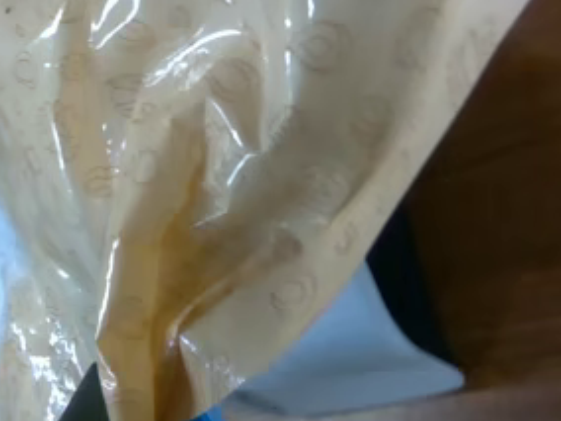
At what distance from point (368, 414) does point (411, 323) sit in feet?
0.143

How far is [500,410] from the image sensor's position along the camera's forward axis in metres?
0.231

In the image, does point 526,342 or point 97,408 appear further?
point 526,342

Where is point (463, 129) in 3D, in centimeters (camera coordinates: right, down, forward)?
(6.5, -3.1, 25.6)

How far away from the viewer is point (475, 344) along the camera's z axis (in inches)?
9.42

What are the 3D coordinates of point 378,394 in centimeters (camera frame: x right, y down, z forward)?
(3.2, 6.4, 24.4)

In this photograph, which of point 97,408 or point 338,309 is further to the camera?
point 338,309

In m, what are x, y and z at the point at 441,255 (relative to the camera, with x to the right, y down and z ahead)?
(0.056, 0.016, 0.252)

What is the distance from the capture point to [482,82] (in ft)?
0.833

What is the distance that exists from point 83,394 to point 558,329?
18.2 centimetres

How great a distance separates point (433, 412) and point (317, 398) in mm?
39

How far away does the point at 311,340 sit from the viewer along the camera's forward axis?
0.203 metres

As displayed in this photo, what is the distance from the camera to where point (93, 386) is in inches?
3.18

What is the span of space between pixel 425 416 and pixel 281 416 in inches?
2.41

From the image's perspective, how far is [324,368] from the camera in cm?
21.2

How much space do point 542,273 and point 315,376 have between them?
80 millimetres

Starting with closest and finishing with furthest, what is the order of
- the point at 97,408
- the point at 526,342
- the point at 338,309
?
1. the point at 97,408
2. the point at 338,309
3. the point at 526,342

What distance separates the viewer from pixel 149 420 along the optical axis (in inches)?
2.94

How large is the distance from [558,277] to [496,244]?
21mm

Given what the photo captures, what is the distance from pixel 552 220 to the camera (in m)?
0.232

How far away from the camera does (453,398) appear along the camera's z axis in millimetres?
240

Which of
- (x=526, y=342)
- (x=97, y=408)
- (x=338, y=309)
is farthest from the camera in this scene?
(x=526, y=342)
